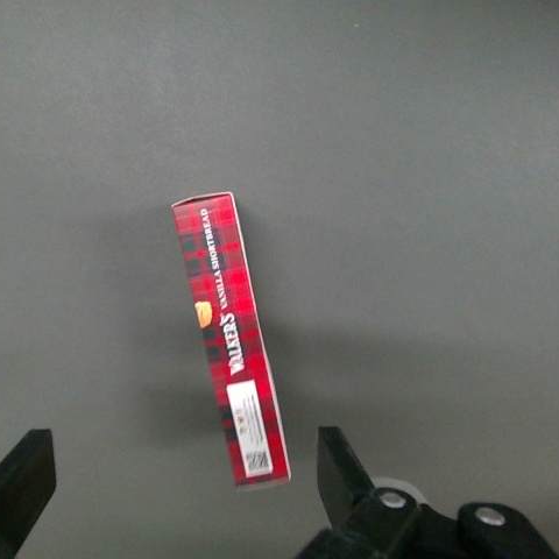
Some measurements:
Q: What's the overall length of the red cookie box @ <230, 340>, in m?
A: 0.212
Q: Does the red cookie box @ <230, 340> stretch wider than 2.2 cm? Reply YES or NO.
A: YES.
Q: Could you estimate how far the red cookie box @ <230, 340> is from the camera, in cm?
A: 31.2
